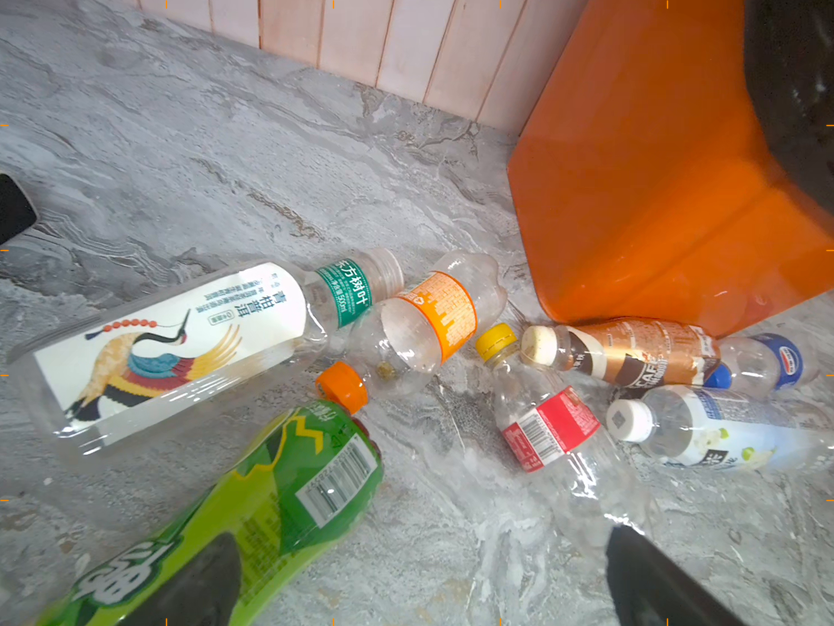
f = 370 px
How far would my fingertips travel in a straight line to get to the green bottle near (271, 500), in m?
About 0.096 meters
